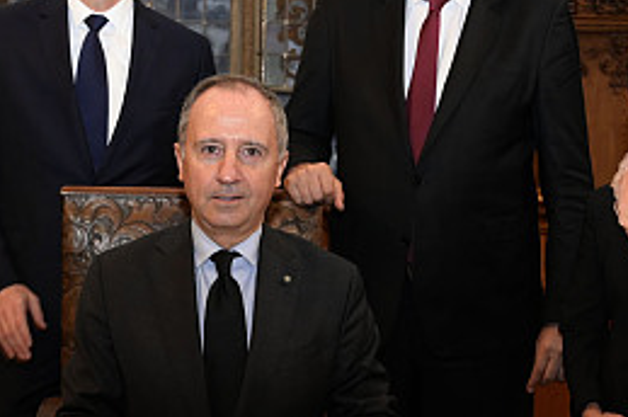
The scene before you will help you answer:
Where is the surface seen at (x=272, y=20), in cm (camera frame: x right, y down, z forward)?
(-23, -105, 857)

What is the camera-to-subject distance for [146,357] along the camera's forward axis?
2.59 meters

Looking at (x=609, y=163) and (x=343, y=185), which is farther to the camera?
(x=609, y=163)

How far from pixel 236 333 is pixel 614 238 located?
0.90m

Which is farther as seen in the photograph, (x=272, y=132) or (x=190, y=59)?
(x=190, y=59)

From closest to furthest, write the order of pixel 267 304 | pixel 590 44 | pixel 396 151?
1. pixel 267 304
2. pixel 396 151
3. pixel 590 44

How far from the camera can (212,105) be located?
2656 mm

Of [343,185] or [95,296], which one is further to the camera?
[343,185]

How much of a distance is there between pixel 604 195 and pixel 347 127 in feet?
1.89

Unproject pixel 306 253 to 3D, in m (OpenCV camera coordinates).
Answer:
(-0.01, 0.08, 2.72)

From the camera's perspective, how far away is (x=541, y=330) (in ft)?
10.8

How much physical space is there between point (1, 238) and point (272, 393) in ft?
3.58

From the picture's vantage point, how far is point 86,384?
259cm

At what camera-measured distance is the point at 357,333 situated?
2652 mm

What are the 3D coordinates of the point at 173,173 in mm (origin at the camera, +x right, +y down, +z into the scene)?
(-325, -81, 3532)

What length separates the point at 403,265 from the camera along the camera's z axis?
3.23 metres

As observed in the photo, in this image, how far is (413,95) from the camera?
10.9 feet

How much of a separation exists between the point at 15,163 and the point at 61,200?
22cm

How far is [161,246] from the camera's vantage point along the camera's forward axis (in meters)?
2.68

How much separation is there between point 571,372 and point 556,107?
1.89 ft

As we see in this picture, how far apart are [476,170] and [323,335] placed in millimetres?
762

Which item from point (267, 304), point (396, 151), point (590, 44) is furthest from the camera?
point (590, 44)

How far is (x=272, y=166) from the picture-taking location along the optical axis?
2.68m
